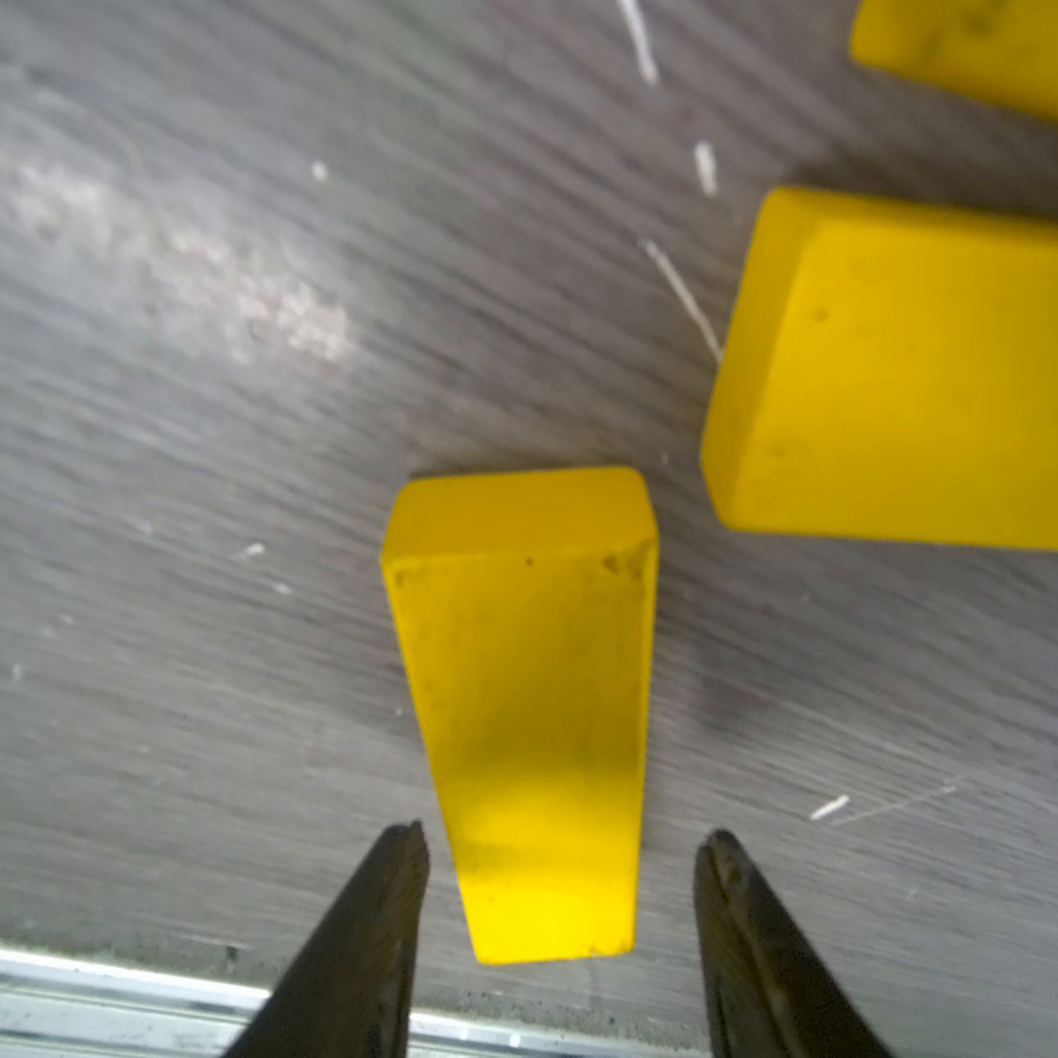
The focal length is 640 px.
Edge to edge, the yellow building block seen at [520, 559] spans 27 millimetres.
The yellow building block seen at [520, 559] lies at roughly 64 millimetres from the camera.
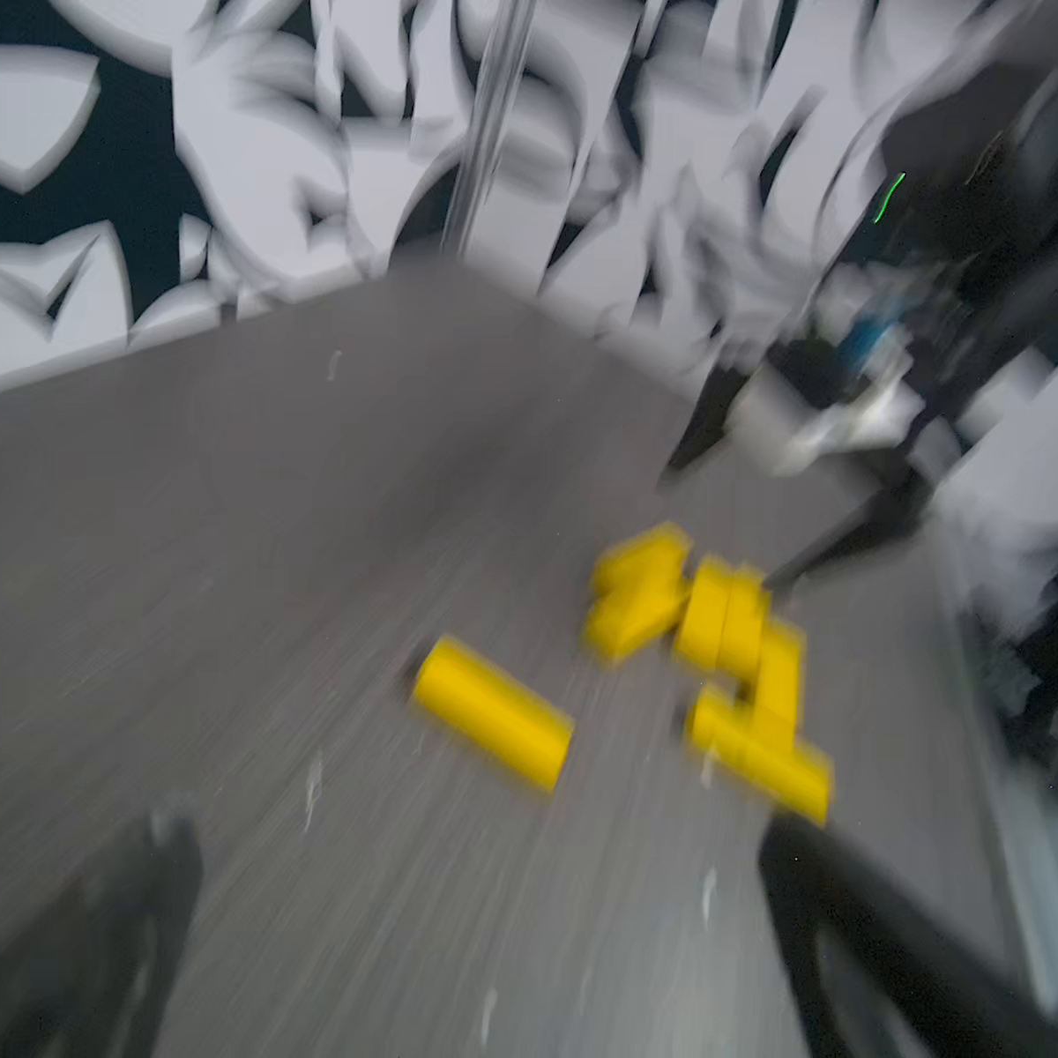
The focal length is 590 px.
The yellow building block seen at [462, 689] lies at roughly 324 millimetres from the camera.
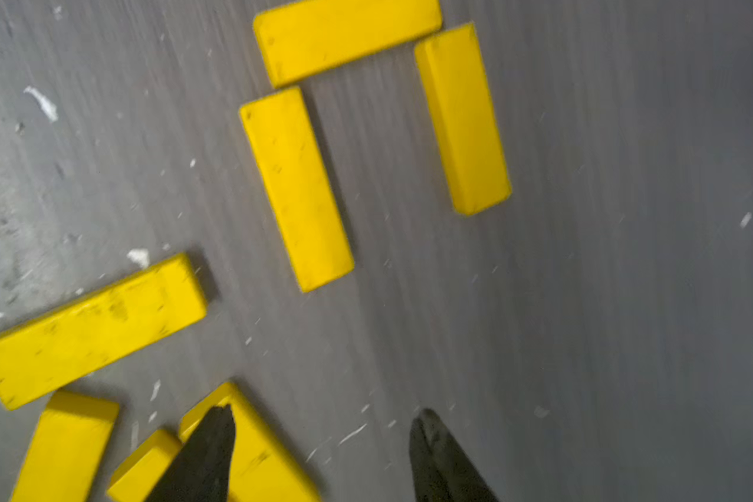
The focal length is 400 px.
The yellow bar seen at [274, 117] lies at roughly 180 millimetres from the camera.
